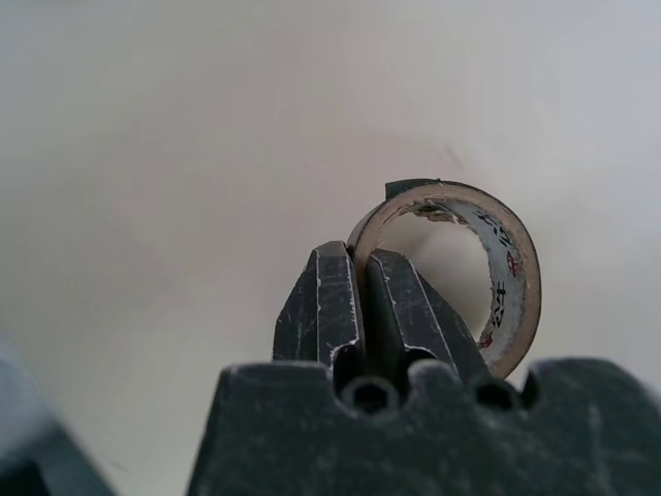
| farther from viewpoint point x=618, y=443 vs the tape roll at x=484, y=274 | the tape roll at x=484, y=274 |
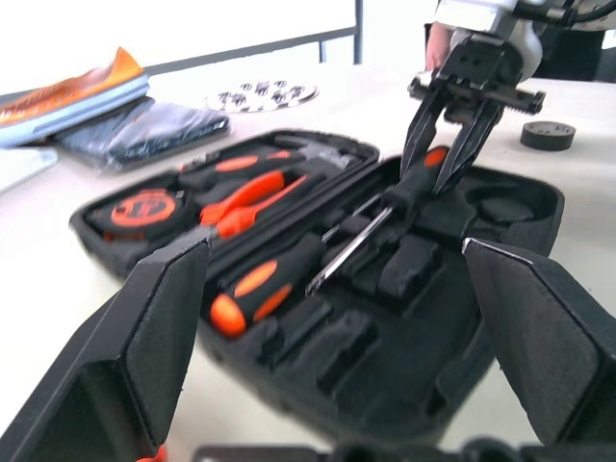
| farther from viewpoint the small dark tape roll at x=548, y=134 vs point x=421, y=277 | the small dark tape roll at x=548, y=134 |
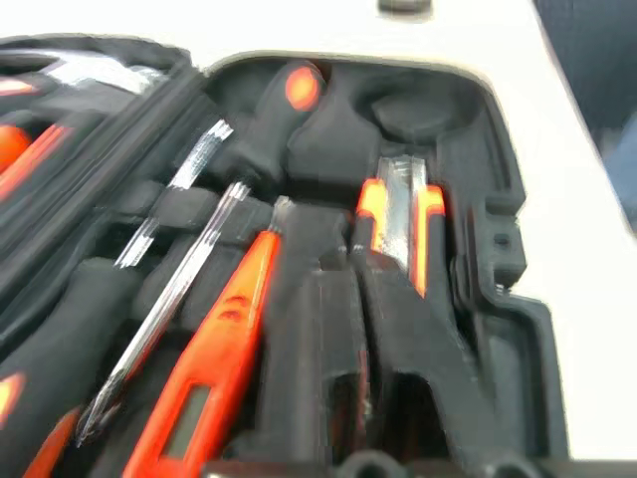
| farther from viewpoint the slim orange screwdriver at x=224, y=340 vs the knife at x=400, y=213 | the knife |
